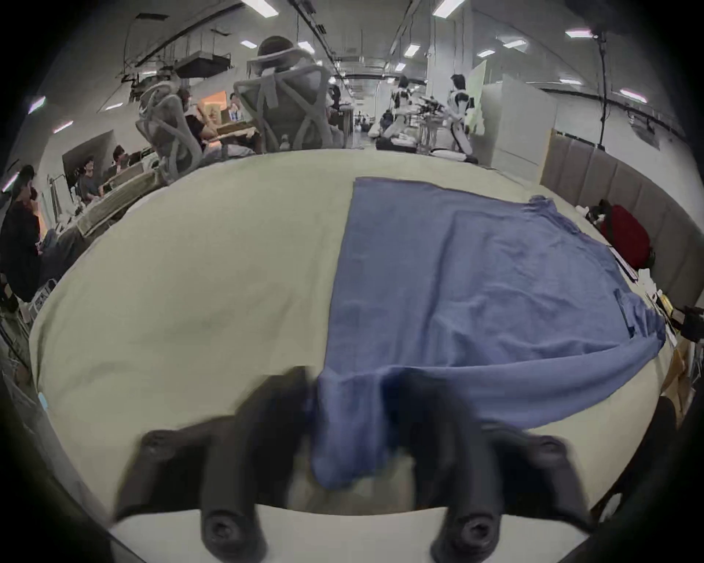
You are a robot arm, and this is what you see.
- Quick one: depth of the surface at 502,157?
- 215.3 centimetres
- how far the surface at 352,316 from the surface at 470,360
- 8.7 centimetres
- What's the z-distance of the surface at 352,316 from the camera?
- 14.9 centimetres
- Quick check: how far is the surface at 403,103 from the surface at 488,326?
- 381.4 centimetres
